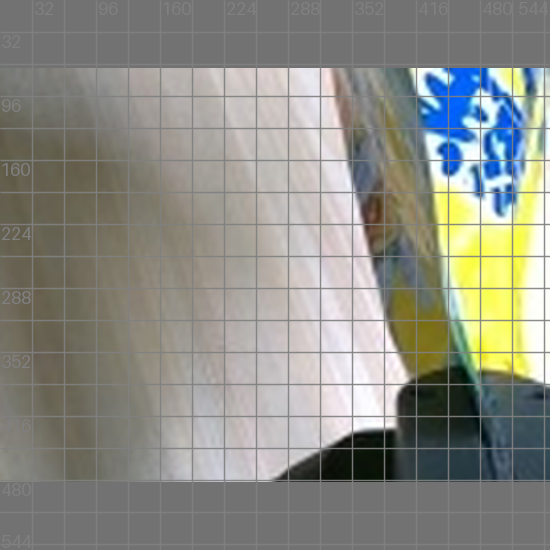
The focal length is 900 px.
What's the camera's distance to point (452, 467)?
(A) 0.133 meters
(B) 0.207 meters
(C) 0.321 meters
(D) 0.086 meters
D
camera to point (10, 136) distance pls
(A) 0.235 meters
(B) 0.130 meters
A
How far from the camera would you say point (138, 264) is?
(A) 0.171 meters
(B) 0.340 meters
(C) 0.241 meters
C
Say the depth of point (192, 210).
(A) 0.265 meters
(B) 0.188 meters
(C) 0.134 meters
A
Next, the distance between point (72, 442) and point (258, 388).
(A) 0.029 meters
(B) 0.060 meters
B
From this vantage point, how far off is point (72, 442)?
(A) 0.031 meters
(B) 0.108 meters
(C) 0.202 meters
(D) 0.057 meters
C
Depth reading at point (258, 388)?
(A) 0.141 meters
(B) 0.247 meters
B
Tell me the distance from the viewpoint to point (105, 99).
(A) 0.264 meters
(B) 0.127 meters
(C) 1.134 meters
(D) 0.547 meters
A
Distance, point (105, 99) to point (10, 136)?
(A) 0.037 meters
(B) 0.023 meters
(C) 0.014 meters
A
